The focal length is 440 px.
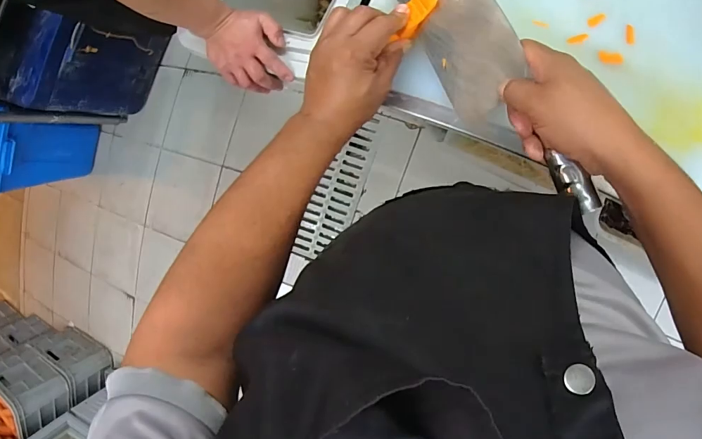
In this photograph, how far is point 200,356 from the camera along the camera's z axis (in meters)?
0.27

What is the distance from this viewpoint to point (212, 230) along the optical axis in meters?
0.32

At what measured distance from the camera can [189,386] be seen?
0.24 meters

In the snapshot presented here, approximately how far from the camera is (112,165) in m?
1.48

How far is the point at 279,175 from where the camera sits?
1.177 feet

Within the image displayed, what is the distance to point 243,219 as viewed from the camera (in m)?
0.33

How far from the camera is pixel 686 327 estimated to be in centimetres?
24.9

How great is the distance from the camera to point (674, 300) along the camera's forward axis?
25.9 cm
